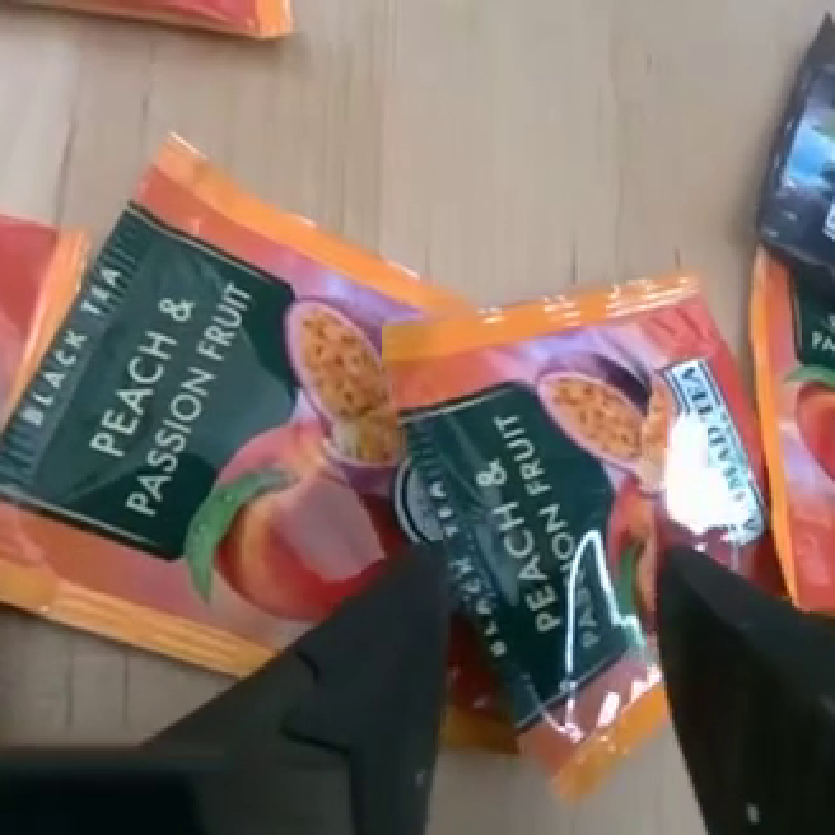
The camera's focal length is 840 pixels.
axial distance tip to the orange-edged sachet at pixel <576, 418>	2 cm.
